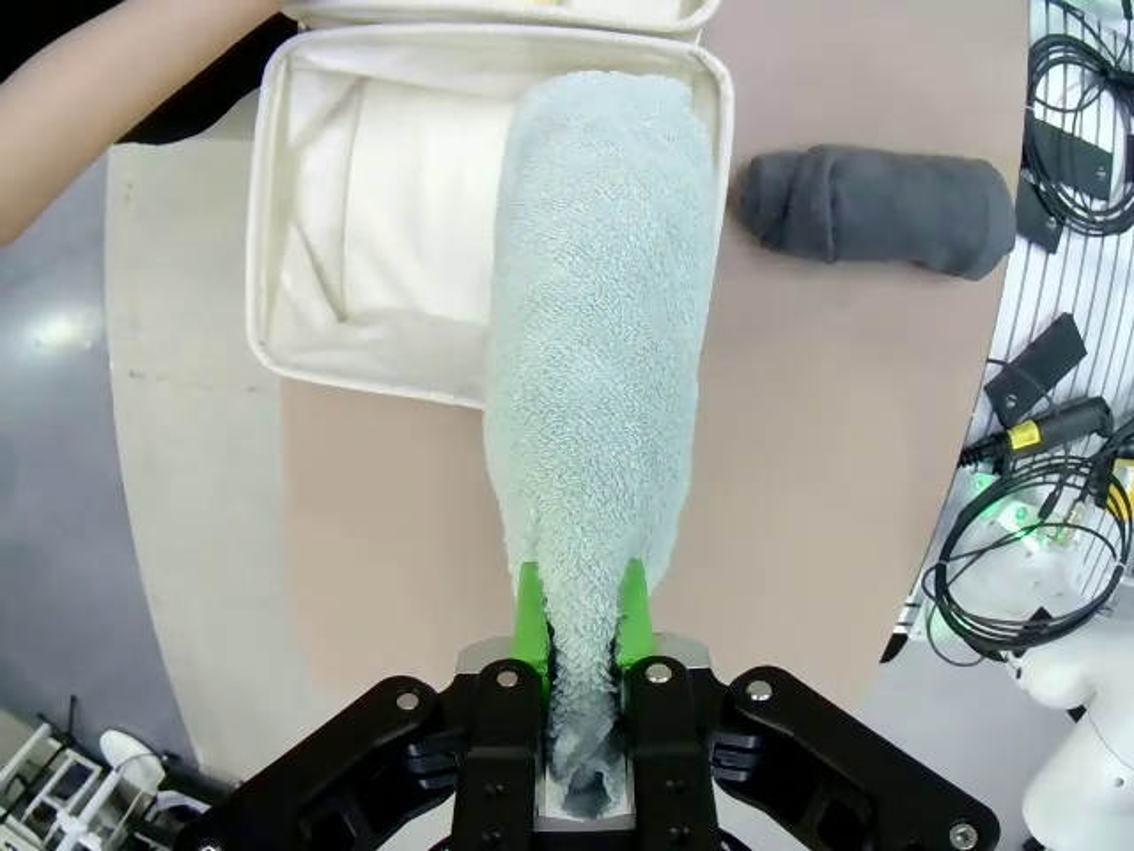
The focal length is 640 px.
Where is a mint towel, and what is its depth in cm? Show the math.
Location: (608, 185)
Opposite edges: (486, 436), (690, 449)
Apparent size = √((690 − 486)² + (449 − 436)²) = 204 px
Actual size ≈ 5.3 cm
Depth = focal length × actual size ÷ apparent size = 640 × 5.3 ÷ 204 = 16.6 cm
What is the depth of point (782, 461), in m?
0.51
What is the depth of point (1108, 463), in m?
0.60
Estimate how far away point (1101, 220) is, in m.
0.51
